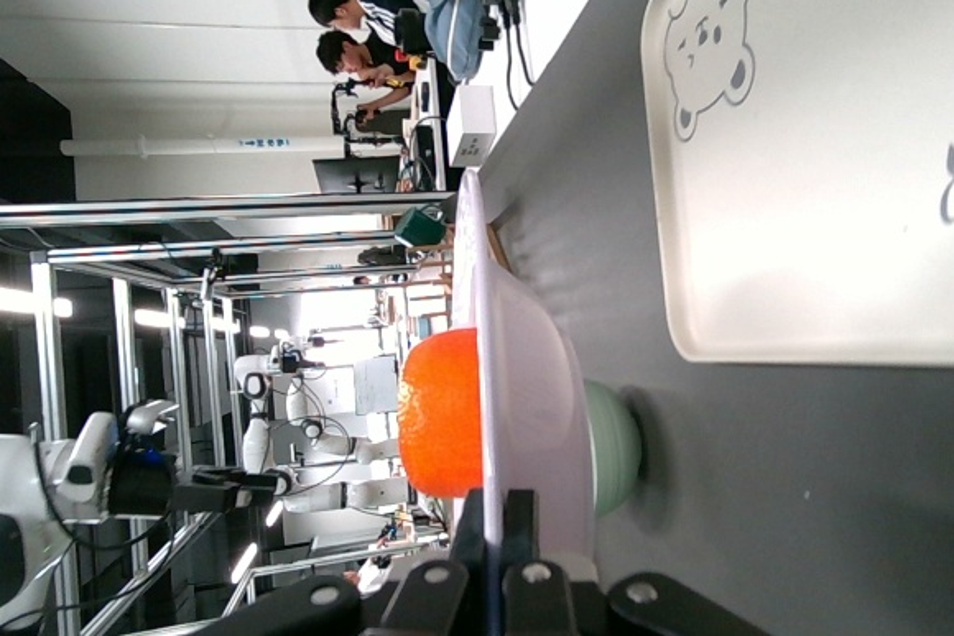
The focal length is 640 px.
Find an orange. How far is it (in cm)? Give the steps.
Position in the image: (439, 424)
Endpoints: (435, 335), (442, 497)
Span in the image = √((442 − 435)² + (497 − 335)²) = 162 px
True span ≈ 5.8 cm
Depth = focal length × true span / span in the image = 640 × 5.8 / 162 = 22.9 cm
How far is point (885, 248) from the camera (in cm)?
28.1
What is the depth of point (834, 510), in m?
0.329
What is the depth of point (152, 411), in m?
0.730
